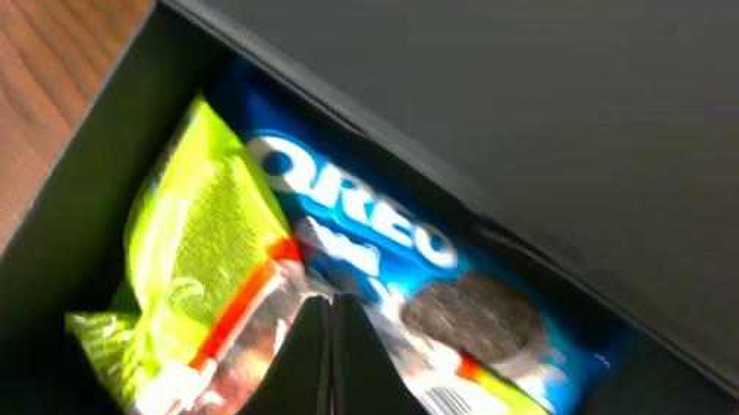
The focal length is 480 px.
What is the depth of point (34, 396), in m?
0.183
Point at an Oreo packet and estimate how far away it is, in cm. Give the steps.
Pixel: (379, 251)
Opposite edges: (241, 140), (581, 394)
Size in pixels = sqrt((581 - 241)^2 + (394 - 140)^2) = 424 px
True size: about 14.5 cm
Depth = focal length * true size / size in pixels = 480 * 14.5 / 424 = 16.4 cm
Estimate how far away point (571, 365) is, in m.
0.156
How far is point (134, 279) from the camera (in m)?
0.189
